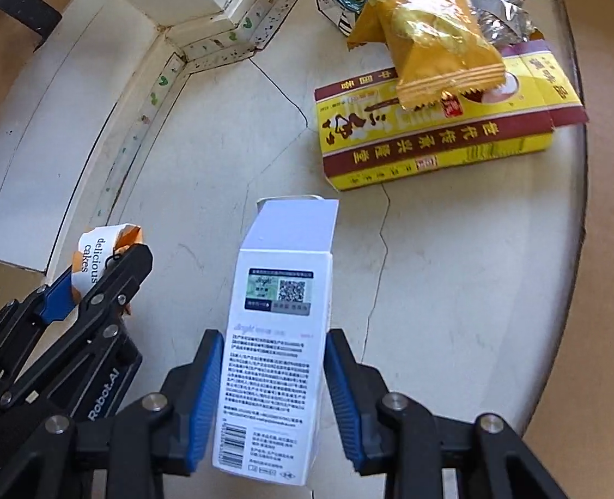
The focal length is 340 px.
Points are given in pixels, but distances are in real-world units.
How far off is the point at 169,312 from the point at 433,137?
19.1 cm

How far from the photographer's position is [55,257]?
0.231 m

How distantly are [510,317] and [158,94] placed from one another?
0.326 metres

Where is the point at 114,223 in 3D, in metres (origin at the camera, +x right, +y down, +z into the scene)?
(-0.169, -0.023, 0.260)

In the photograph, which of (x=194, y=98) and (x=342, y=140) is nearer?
(x=342, y=140)

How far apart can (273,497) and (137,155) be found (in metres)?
0.293

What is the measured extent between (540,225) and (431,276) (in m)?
0.062

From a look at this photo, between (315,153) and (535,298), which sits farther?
(315,153)

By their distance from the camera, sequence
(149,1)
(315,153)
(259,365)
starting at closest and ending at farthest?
1. (259,365)
2. (315,153)
3. (149,1)

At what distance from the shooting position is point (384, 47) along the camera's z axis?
0.636ft

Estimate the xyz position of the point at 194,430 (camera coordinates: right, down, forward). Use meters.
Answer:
(-0.027, 0.045, 0.070)

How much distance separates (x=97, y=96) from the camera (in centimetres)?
23.0

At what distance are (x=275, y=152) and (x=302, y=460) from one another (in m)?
0.173

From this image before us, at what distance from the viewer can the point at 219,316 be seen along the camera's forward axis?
7.55 inches

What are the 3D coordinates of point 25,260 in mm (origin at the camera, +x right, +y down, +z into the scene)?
(-239, 10, 211)

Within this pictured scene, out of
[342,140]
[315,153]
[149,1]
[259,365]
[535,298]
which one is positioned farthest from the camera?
[149,1]

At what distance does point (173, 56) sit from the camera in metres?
0.271

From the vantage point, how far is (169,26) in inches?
9.96

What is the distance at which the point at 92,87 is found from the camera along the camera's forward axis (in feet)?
0.731

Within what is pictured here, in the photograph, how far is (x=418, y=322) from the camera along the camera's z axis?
0.484 feet

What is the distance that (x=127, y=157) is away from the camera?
265 mm

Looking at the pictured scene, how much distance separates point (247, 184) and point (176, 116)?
4.82 inches
